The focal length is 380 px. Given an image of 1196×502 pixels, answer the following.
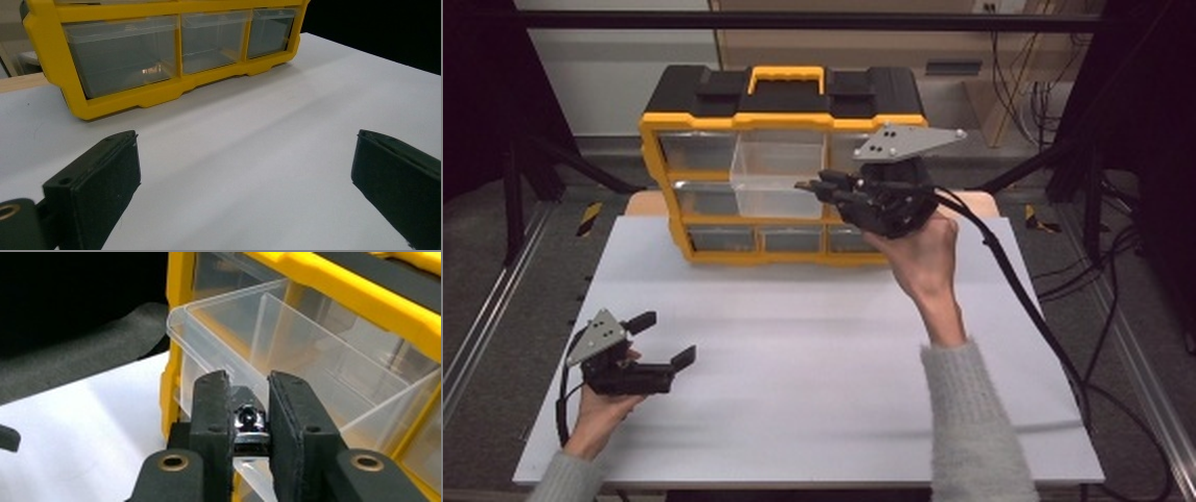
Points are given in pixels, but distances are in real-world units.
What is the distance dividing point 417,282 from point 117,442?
0.402 metres

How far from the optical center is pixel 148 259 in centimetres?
171.2

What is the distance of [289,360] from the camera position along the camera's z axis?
10.38 inches

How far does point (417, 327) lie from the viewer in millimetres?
210

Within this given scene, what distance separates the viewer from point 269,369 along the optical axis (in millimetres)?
281

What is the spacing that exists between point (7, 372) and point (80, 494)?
1252 mm

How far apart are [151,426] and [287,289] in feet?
1.083

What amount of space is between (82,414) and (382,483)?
52.7cm

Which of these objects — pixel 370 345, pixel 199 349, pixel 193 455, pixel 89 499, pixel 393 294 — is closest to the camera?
pixel 193 455

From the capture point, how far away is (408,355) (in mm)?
232

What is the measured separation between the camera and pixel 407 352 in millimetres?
233

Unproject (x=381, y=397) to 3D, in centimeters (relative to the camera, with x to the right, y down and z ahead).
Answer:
(9.1, 1.1, 21.5)

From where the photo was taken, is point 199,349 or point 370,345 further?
point 370,345

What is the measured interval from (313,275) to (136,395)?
1.298 feet

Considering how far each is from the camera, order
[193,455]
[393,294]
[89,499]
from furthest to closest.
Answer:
[89,499]
[393,294]
[193,455]

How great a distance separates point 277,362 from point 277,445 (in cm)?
18.6

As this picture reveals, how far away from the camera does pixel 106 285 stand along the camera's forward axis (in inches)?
64.61

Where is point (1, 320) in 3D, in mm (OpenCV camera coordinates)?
(-827, -212, 1407)

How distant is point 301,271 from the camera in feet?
0.843

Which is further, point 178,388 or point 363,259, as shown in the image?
point 178,388

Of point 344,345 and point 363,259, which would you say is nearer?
point 344,345

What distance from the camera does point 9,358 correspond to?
1.546 m

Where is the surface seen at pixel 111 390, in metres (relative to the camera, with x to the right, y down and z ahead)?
(-0.169, 0.020, 0.586)
